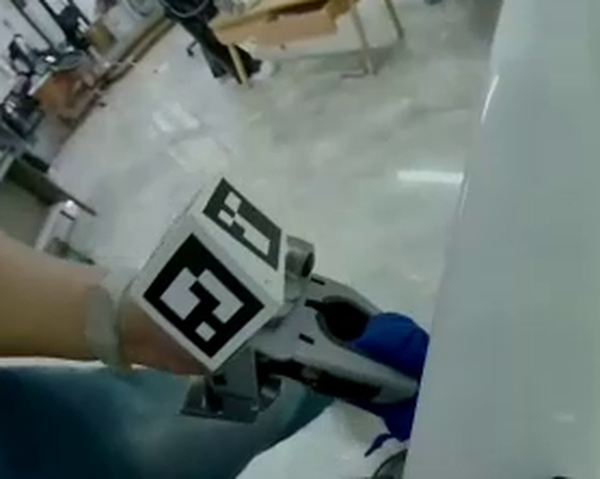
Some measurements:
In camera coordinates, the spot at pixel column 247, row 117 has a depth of 77.3 inches.
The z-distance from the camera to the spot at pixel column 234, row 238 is 7.1 inches.
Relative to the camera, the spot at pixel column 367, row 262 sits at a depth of 41.7 inches.
